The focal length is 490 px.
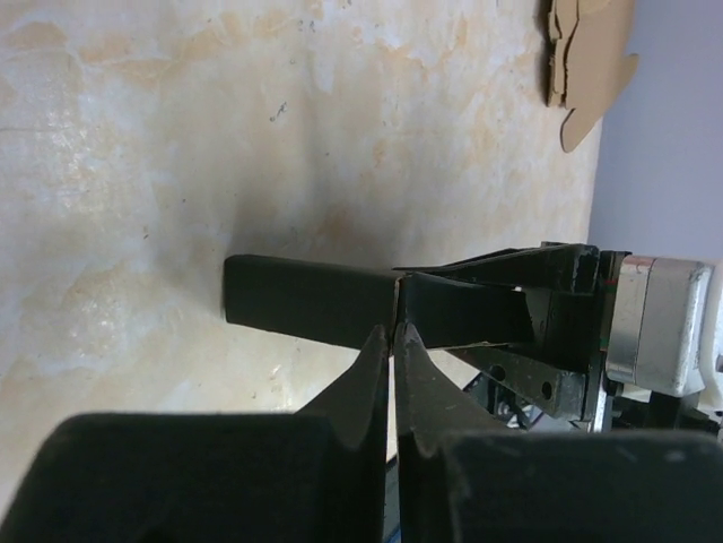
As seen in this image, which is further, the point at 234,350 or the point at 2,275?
the point at 234,350

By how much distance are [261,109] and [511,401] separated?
38.9 centimetres

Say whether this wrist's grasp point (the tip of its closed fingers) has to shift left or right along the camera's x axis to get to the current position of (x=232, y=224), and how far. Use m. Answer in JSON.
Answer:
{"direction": "left", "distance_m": 0.061}

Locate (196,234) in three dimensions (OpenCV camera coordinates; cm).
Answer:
(-6.1, -1.3, 18.4)

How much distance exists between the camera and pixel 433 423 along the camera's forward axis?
78 millimetres

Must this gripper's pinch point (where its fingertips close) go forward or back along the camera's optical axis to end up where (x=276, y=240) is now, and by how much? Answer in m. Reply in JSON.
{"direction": "forward", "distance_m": 0.067}

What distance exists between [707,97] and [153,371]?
726mm

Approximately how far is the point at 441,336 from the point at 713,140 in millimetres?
650

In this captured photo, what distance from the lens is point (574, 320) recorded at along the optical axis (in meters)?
0.211

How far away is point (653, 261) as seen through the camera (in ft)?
0.483

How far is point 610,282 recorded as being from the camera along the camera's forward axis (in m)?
0.191

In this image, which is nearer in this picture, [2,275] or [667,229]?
[2,275]

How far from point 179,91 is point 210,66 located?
16mm

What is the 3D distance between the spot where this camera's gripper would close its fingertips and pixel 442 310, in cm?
3.1

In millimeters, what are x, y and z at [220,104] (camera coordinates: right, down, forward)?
(-51, -61, 181)

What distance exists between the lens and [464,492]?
4.2 cm

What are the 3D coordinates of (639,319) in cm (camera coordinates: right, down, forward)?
(8.7, 1.5, 14.7)

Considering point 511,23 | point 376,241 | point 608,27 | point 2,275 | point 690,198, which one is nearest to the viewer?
point 2,275

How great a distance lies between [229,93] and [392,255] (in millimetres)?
140

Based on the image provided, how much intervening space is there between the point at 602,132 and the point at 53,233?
0.728m

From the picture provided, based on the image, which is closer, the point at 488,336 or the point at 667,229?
the point at 488,336

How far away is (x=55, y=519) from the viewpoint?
0.031 meters

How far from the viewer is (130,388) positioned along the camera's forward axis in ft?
0.574

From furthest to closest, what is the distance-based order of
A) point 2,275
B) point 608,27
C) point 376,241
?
1. point 608,27
2. point 376,241
3. point 2,275

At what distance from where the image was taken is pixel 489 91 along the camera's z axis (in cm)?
35.3

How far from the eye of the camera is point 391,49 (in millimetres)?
254

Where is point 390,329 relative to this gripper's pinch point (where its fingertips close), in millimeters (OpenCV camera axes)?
(-1, -1, 7)
